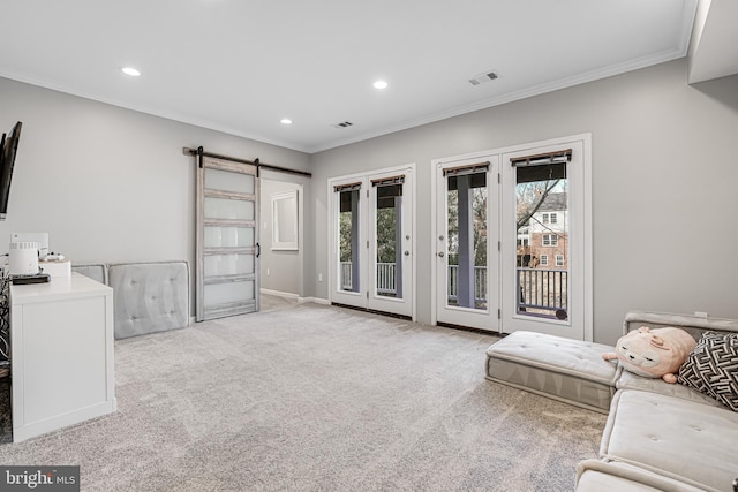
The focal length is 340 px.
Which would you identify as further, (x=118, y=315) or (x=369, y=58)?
(x=118, y=315)

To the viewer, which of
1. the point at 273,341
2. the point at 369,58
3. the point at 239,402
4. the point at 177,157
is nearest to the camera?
the point at 239,402

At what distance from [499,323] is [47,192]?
5026mm

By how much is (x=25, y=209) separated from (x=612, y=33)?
5.52 metres

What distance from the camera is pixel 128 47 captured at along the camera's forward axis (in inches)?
113

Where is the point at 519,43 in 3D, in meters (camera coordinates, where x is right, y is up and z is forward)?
(1.24, 1.68, 2.83)

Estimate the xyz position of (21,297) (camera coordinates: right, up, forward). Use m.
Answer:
(-1.86, -0.28, 1.83)

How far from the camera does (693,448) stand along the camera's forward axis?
127 centimetres

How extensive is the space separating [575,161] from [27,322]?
174 inches

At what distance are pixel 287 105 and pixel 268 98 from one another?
0.27m

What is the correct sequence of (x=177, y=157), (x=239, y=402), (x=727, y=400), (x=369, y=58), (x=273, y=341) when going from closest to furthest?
(x=727, y=400) → (x=239, y=402) → (x=369, y=58) → (x=273, y=341) → (x=177, y=157)

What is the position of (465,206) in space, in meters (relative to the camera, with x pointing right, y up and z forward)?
(1.19, 0.48, 4.23)

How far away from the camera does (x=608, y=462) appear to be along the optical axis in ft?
3.98

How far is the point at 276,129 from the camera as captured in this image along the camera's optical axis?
16.6 feet

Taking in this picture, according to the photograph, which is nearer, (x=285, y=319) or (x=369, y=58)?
(x=369, y=58)

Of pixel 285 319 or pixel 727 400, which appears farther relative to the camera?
pixel 285 319

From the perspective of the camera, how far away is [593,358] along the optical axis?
2.43 meters

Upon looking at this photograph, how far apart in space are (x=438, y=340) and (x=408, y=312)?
0.99 m

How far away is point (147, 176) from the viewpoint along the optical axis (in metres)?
4.22

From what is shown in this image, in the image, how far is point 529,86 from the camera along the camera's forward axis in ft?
11.9

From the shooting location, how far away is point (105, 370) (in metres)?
2.13

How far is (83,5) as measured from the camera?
93.3 inches

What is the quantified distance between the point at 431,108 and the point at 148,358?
13.3ft
